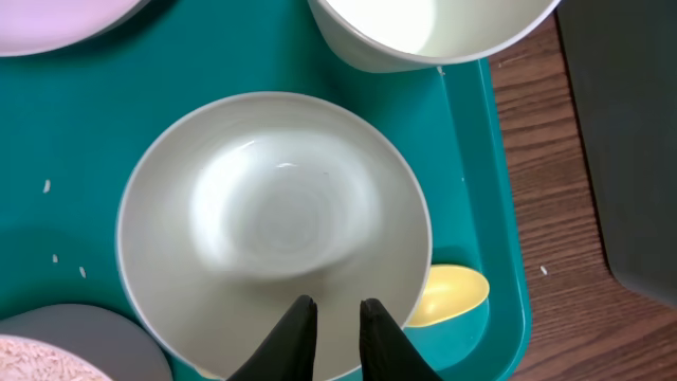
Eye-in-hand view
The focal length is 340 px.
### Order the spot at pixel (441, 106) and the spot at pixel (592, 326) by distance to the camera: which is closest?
The spot at pixel (441, 106)

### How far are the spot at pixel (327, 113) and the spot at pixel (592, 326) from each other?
Roughly 198 mm

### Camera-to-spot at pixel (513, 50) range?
Roughly 169 mm

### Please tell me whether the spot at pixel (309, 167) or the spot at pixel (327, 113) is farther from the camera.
The spot at pixel (309, 167)

